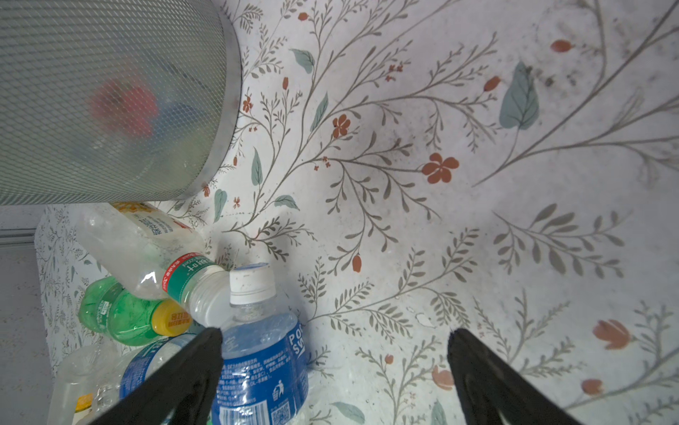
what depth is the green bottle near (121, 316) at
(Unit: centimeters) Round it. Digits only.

22

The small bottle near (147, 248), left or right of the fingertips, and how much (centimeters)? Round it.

16 left

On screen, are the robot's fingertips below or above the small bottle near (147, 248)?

below

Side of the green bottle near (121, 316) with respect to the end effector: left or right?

left

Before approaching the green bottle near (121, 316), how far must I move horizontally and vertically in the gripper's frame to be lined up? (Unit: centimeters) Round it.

20 left and 10 down

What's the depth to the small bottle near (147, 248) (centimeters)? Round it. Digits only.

21

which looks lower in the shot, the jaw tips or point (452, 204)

the jaw tips

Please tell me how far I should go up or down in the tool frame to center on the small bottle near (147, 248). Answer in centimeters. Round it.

4 down

